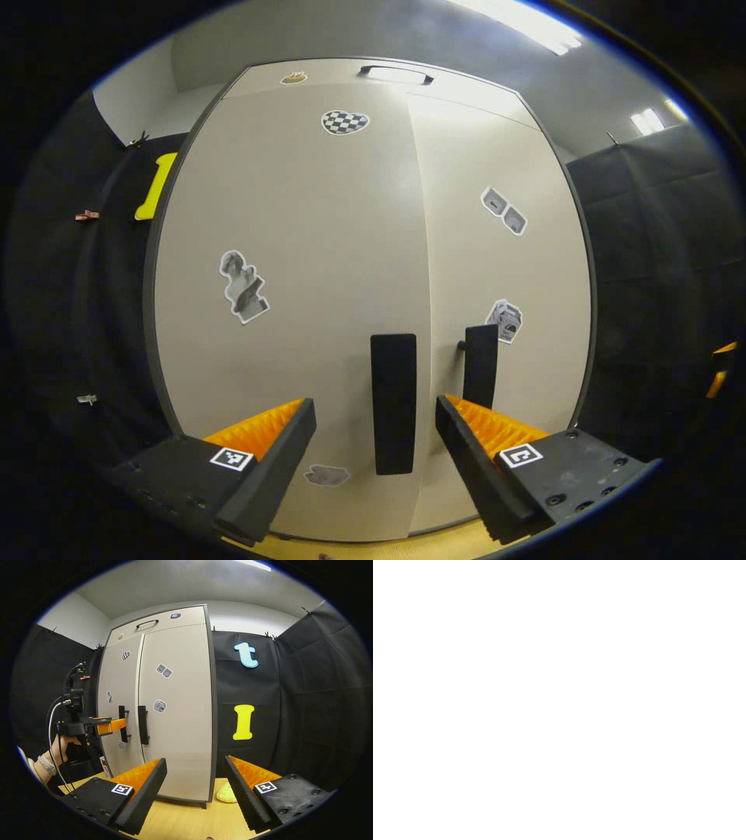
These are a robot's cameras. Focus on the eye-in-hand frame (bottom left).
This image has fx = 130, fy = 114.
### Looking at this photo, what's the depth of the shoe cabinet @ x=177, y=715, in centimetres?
37.9 centimetres

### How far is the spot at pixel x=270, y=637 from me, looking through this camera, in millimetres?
903 millimetres

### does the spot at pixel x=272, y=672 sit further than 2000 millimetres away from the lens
no

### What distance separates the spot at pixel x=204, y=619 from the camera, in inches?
15.0 inches

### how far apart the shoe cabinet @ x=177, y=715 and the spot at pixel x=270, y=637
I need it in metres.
1.292 metres

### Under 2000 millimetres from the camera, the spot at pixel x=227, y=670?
yes

